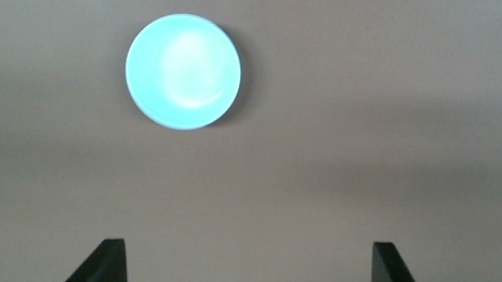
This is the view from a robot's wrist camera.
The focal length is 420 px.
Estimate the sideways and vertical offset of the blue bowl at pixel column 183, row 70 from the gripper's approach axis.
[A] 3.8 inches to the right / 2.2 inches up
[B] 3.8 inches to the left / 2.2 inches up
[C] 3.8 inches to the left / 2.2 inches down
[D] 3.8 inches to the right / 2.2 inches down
B
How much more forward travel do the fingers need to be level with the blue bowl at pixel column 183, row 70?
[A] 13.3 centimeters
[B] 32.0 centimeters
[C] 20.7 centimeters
B
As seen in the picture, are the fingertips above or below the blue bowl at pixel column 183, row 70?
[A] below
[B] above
A
